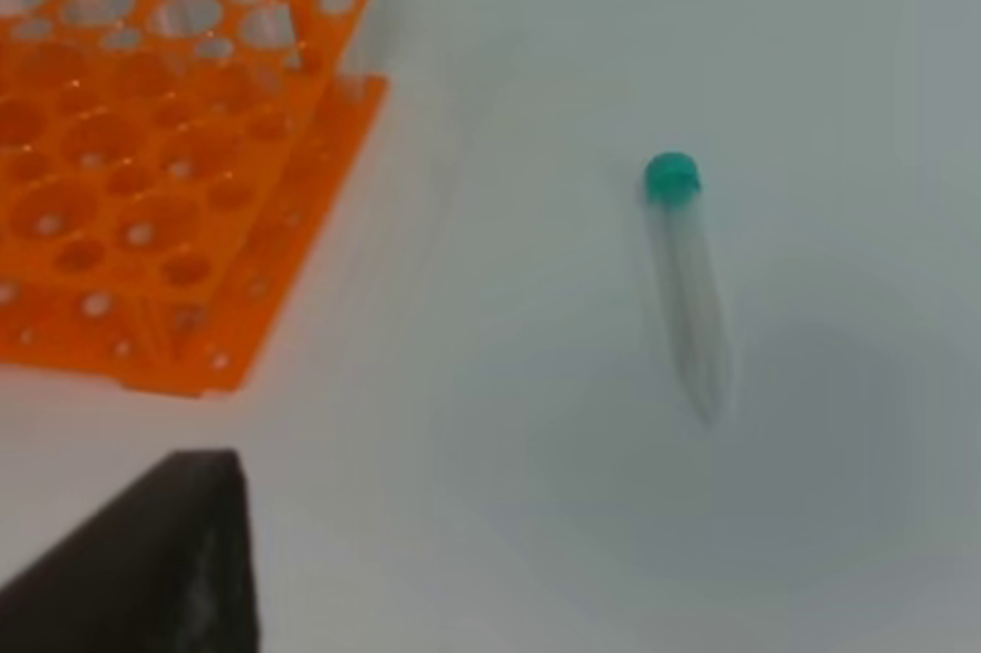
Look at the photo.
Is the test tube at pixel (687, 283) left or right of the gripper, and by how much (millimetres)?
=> 25 to the right
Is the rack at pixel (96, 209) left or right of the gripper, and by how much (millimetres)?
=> 169 to the left
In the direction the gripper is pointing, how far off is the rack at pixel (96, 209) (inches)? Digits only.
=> 13.5
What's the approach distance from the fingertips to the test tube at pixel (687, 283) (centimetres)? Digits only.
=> 35.9
